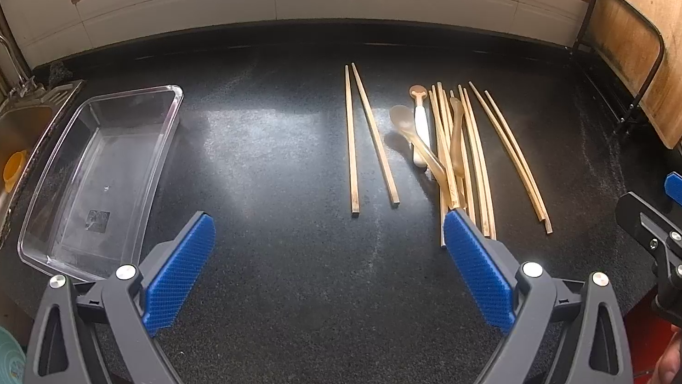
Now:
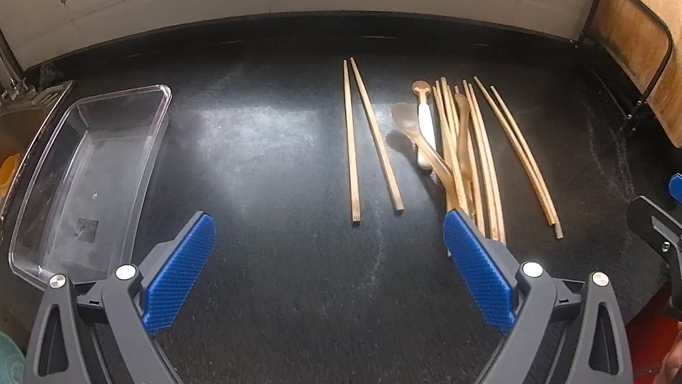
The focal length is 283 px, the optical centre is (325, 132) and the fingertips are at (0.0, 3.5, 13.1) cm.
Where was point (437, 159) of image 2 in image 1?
[431, 158]
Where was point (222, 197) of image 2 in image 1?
[230, 192]
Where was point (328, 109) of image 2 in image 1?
[331, 111]
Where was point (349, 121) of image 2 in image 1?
[350, 123]
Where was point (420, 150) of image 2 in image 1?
[416, 149]
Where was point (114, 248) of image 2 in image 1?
[126, 238]
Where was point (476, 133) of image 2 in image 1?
[470, 134]
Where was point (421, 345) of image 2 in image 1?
[417, 330]
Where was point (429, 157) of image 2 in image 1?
[424, 156]
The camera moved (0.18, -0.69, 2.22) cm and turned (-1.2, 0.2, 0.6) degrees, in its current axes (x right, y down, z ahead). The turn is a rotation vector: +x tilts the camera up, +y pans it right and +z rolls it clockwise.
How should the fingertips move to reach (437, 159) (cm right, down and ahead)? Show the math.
In image 1: (431, 158)
Lens distortion: small
Corrected for the turn = (431, 158) rotated by (1.2, -0.2, -0.6) degrees = (430, 151)
Parallax in y = 151 - 159 = -8 px, too small to triangulate
Depth by eye ~ 26.6 cm
Right of the camera ~ 11.1 cm
Down from the camera ~ 2.8 cm
Offset = (right, down, depth) - fingertips = (11.1, 2.8, 26.6) - (0.0, 3.5, 13.1) = (11.1, -0.7, 13.5) cm
If I closed now, would that point be between the fingertips? no
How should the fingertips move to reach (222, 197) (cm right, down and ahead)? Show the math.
In image 1: (230, 192)
Lens distortion: too large to triangulate
Depth by eye ~ 26.1 cm
Right of the camera ~ -10.2 cm
Down from the camera ~ 6.5 cm
Offset = (right, down, depth) - fingertips = (-10.2, 6.5, 26.1) - (0.0, 3.5, 13.1) = (-10.2, 3.0, 13.0) cm
If I closed now, would that point be between the fingertips? no
